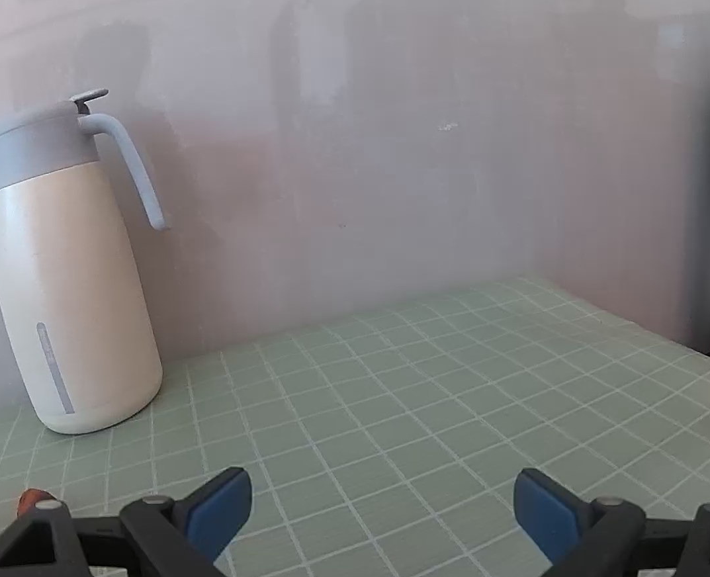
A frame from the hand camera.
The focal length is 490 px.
8.5 inches: is the green checked tablecloth at (429, 373) farther than that from the camera? Write 1 for yes and 0 for no.
=> 1
What is the depth value of the spot at pixel (708, 83)? Reply in plain English.
=> Depth: 27.1 inches.
the spot at pixel (230, 230) further than 41 inches from cam
Write 1 for yes and 0 for no.
=> 0
Which of the spot at pixel (22, 284) and the spot at pixel (286, 497) is at the greater distance from the camera? Reply in plain English.
=> I'd go with the spot at pixel (22, 284).
Give the depth of the spot at pixel (259, 92) relative to the camera. Reply in plain English.
=> 18.0 inches from the camera.
The spot at pixel (357, 32) — depth? Reply in plain English.
=> About 18.7 inches from the camera.
Taking depth into account, what's the distance between the spot at pixel (286, 497) and the green checked tablecloth at (429, 373)? Reply in plain English.
=> It comes to 6.6 inches.
